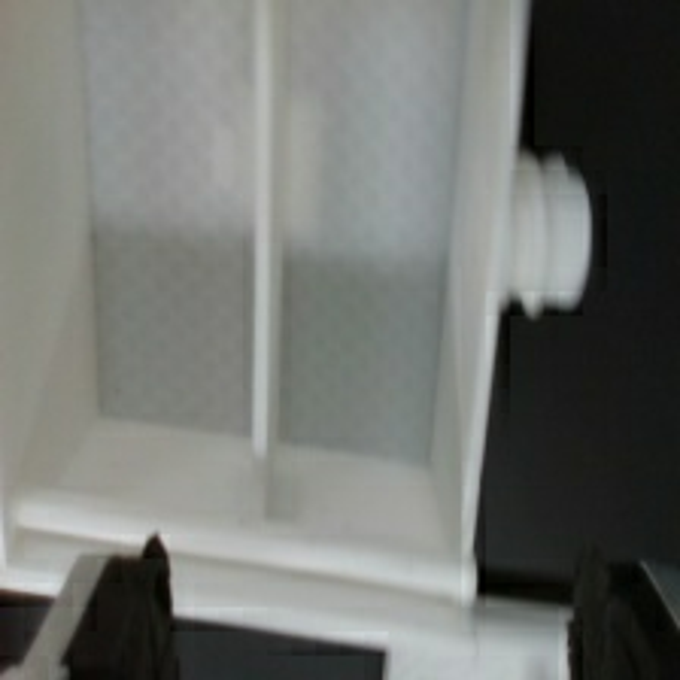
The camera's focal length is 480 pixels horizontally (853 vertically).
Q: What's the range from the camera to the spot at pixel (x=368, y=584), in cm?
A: 13.2
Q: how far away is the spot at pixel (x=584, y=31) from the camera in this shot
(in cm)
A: 15.8
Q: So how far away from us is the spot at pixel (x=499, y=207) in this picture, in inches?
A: 5.0
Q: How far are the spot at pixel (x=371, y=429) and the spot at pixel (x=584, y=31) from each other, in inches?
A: 4.1
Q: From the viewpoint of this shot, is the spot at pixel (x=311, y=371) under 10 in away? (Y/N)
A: Y.
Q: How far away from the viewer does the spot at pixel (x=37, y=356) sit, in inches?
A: 5.4
